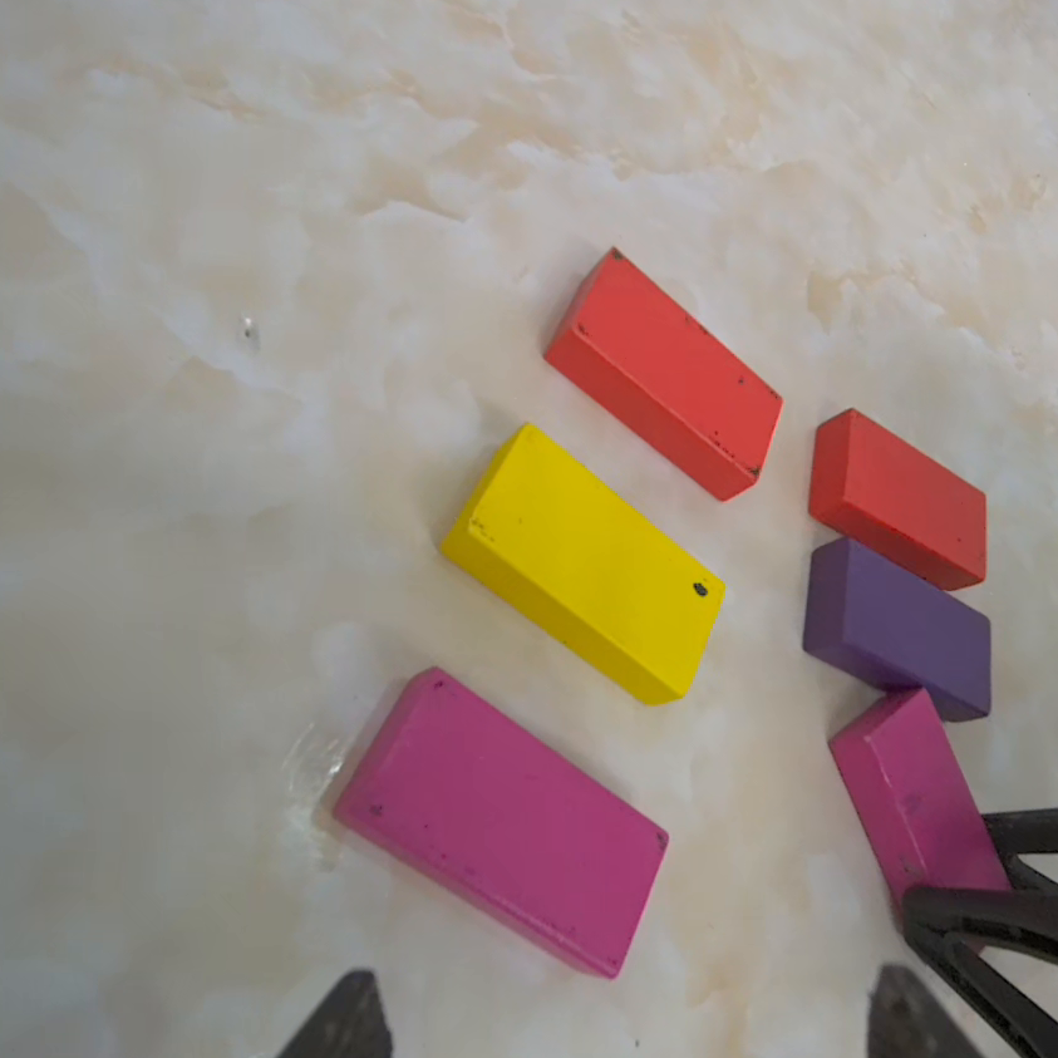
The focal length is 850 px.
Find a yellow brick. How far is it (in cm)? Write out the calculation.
Pixel: (581, 565)
Edges: (478, 482), (703, 652)
Apparent size = √((703 - 478)² + (652 - 482)²) = 282 px
Actual size ≈ 6.1 cm
Distance = focal length · actual size / apparent size = 850 · 6.1 / 282 = 18.4 cm
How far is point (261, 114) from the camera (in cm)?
18.2
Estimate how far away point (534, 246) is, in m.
0.213
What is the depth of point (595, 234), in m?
0.226
